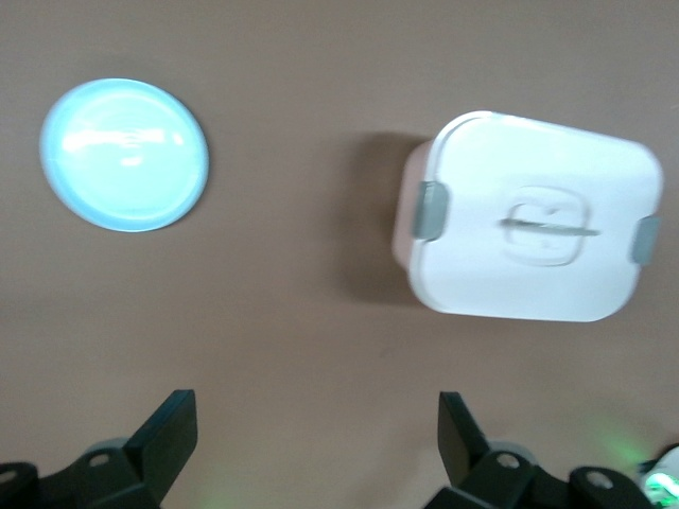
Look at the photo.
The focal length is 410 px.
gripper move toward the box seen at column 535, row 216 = Right by 243 mm, up by 84 mm, forward by 341 mm
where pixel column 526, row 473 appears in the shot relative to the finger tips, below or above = Below
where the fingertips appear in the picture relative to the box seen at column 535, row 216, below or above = Below
